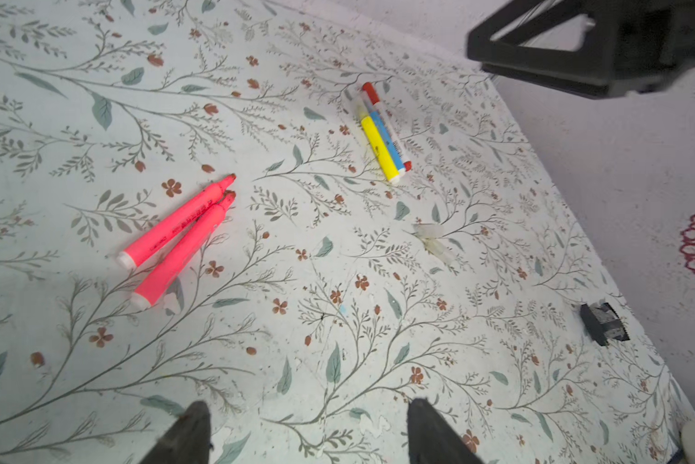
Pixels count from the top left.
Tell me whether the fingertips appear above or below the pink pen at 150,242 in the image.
Below

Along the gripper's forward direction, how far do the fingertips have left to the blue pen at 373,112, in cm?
40.1 centimeters

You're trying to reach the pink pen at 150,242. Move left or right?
Left

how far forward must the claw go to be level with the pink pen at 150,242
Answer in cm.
14.8 centimeters

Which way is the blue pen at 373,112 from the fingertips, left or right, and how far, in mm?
91 millimeters right

